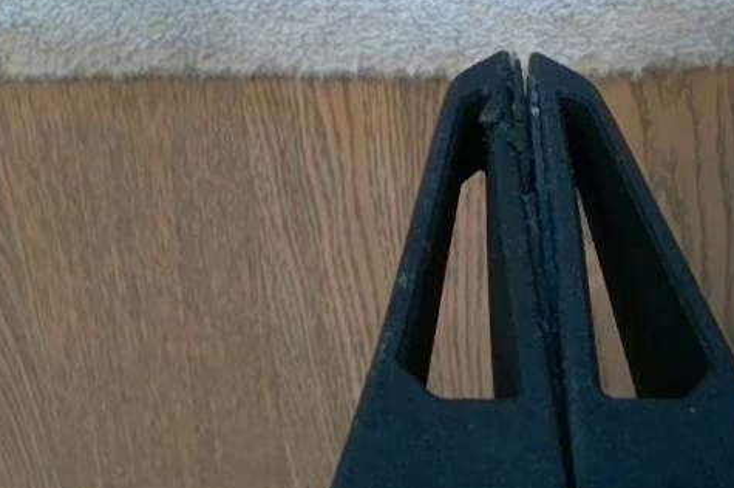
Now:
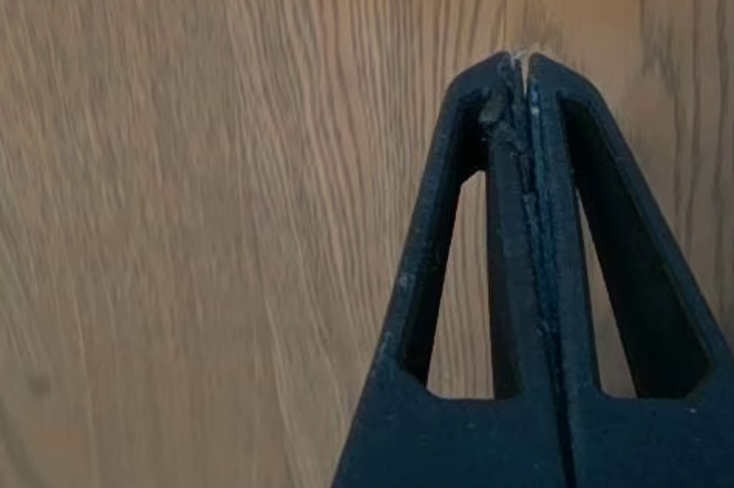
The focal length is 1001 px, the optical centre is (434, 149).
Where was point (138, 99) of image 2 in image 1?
[162, 236]
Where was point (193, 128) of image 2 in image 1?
[215, 264]
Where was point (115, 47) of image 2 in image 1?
[142, 185]
